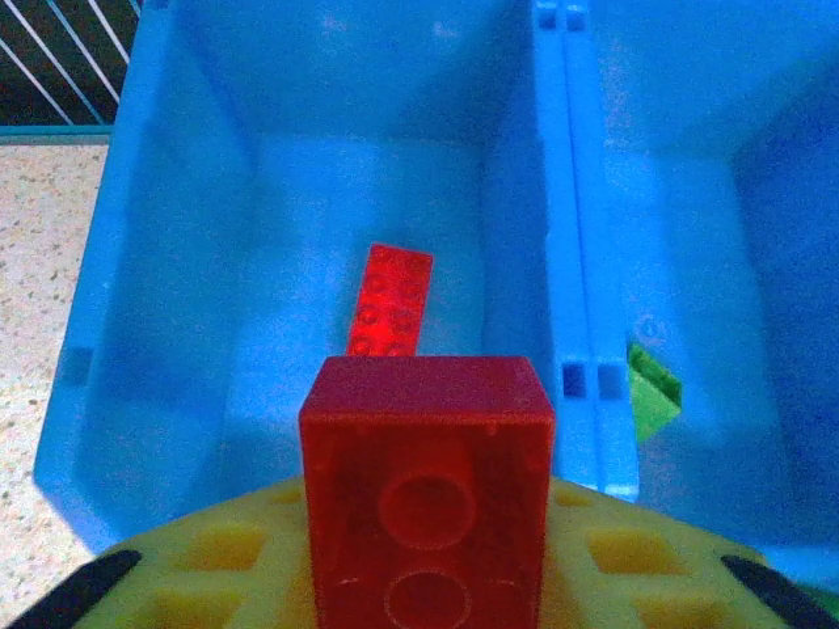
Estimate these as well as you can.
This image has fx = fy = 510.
Prompt: the square red brick at (422, 447) or the slim red brick at (390, 302) closer to fingers
Response: The square red brick.

